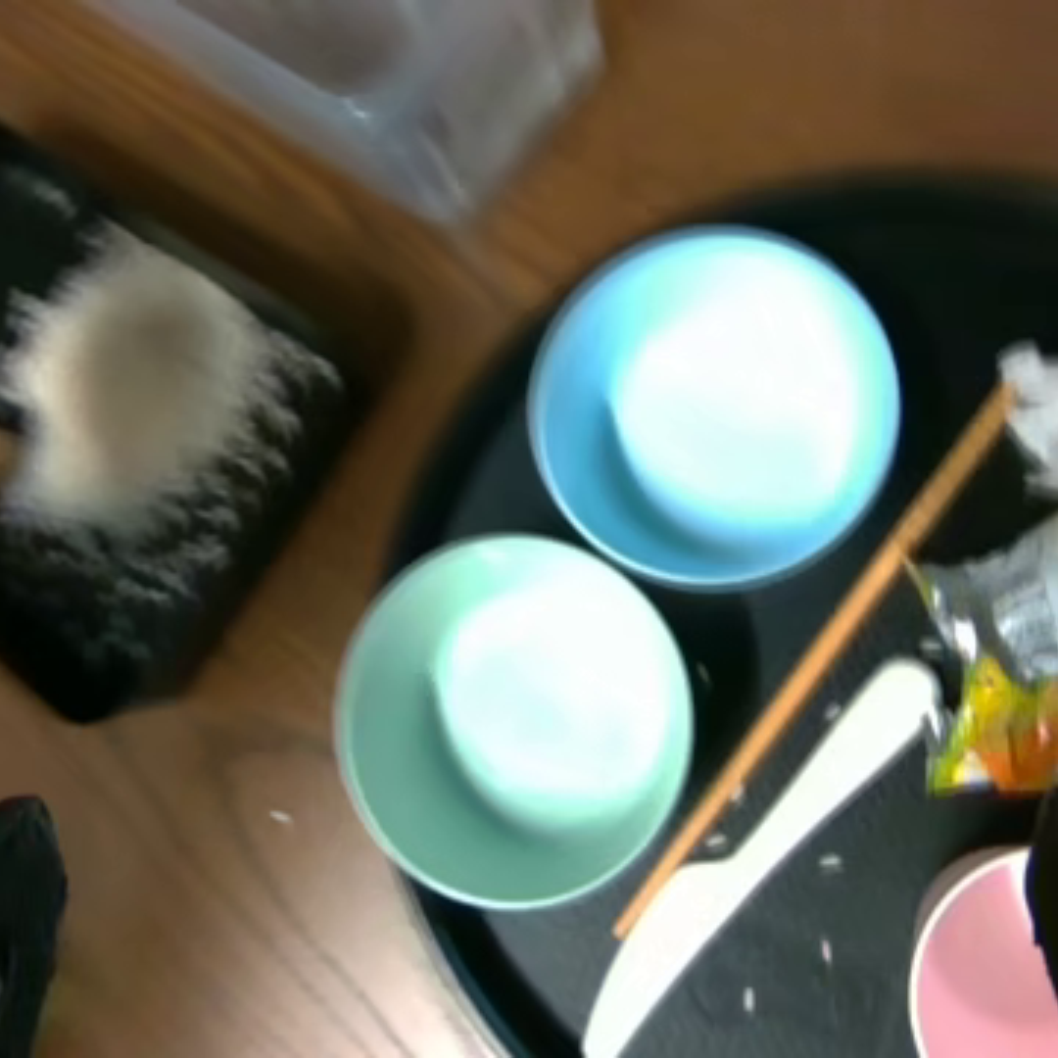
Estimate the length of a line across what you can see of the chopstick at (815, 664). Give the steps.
Real size ≈ 23.8 cm
Opposite edges: (619, 936), (1013, 390)
Size in the image = √((1013 - 619)² + (936 - 390)²) = 673 px
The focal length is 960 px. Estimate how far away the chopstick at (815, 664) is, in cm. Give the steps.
Depth = focal length · real size / size in the image = 960 · 23.8 / 673 = 33.9 cm
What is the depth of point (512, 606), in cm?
35.9
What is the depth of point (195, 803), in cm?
39.3
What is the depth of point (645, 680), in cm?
34.3
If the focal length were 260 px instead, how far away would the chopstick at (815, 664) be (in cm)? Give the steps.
Depth = focal length · real size / size in the image = 260 · 23.8 / 673 = 9.2 cm
